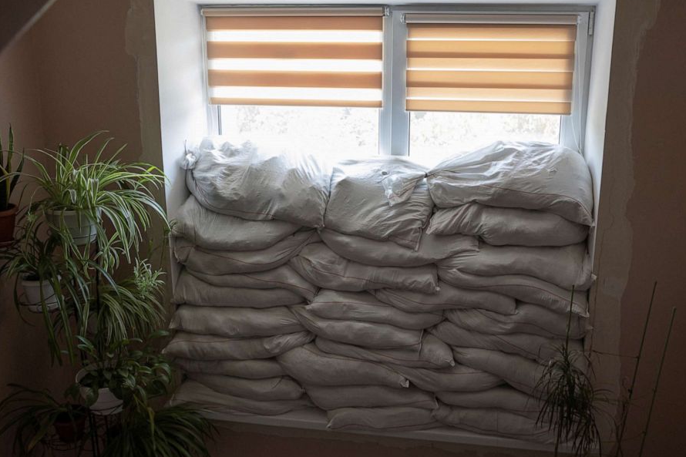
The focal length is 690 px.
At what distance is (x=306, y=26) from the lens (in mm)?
2928

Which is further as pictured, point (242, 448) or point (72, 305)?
point (242, 448)

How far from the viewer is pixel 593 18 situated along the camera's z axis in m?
2.70

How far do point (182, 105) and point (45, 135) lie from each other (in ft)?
1.82

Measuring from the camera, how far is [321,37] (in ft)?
9.66

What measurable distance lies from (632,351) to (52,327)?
6.71 ft

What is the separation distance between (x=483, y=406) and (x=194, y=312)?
1.21m

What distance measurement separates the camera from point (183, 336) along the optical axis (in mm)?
2831

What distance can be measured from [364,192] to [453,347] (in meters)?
0.70

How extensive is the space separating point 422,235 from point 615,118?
2.65ft

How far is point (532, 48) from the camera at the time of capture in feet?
9.16

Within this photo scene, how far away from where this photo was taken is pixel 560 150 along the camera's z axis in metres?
2.67

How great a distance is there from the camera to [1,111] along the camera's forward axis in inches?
98.3

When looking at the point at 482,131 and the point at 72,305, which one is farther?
the point at 482,131

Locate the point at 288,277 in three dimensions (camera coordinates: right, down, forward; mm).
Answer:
(-214, 194, 2719)

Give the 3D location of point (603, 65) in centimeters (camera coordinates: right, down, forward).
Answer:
(95, -59, 248)

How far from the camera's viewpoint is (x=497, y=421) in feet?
8.69

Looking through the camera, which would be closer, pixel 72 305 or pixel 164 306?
pixel 72 305

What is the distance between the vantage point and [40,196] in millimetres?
2749

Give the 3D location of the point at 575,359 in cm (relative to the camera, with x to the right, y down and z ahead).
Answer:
(85, 48, 252)

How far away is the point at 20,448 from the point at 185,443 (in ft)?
1.92
